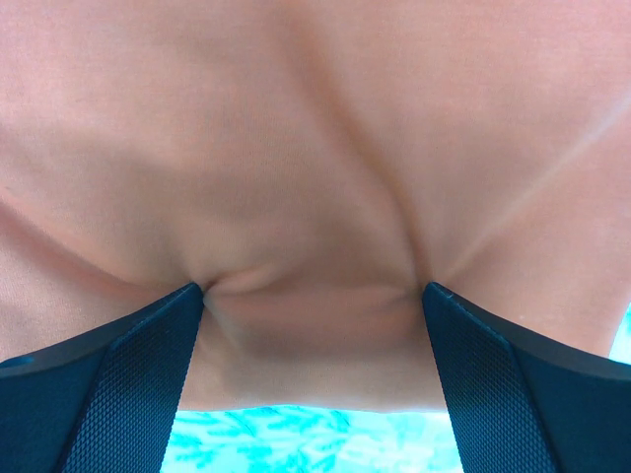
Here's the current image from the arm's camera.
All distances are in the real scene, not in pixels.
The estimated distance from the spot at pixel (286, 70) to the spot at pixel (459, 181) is 2.7 inches.
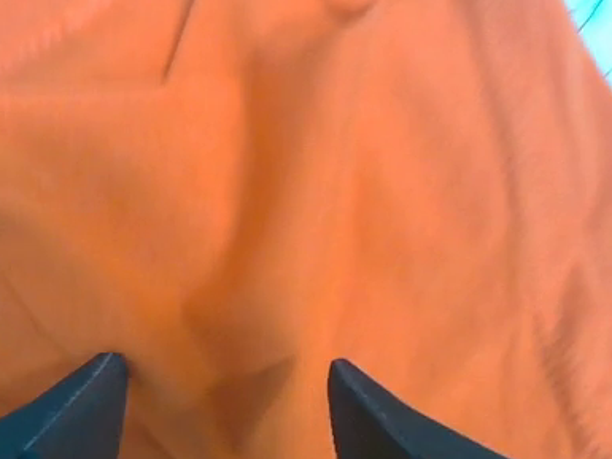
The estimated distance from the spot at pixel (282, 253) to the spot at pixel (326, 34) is 2.5 inches.
